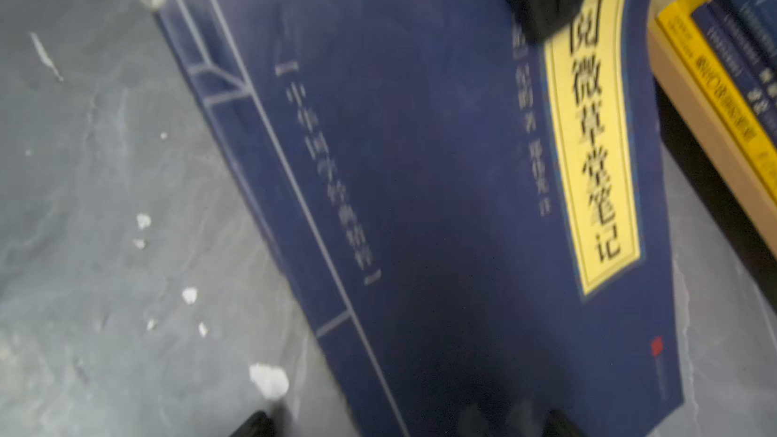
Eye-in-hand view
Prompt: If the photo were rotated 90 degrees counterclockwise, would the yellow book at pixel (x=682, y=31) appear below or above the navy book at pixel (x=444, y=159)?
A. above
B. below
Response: A

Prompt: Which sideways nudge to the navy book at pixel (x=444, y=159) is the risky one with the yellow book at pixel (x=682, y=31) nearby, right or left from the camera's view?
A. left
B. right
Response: B

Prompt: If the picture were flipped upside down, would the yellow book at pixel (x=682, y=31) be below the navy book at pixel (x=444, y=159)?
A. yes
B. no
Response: A

